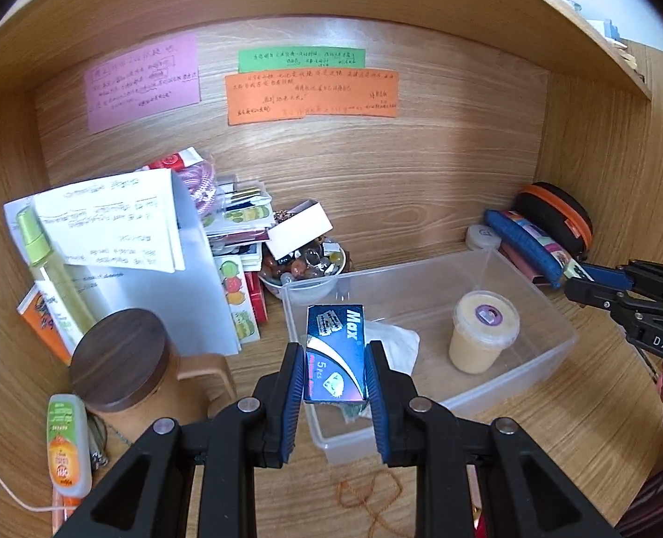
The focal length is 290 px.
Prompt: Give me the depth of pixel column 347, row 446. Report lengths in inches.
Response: 6.5

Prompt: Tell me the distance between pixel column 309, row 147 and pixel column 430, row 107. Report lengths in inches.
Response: 7.0

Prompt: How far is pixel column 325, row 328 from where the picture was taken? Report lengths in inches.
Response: 5.0

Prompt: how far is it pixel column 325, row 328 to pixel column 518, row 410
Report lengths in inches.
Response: 9.5

